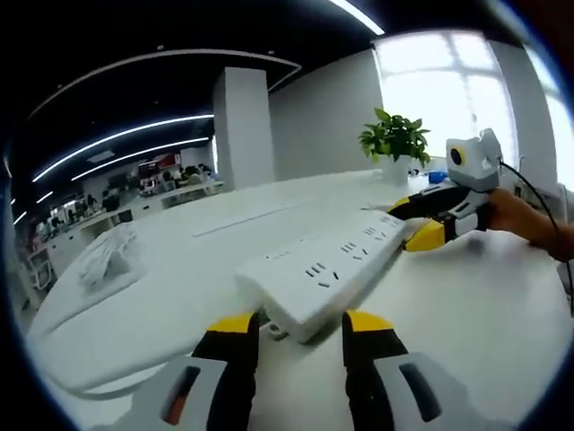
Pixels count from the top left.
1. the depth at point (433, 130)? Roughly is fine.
Its depth is about 1.5 m.
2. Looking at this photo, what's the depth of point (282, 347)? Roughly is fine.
0.1 m, roughly.
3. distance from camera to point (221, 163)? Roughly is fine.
Approximately 2.7 m.
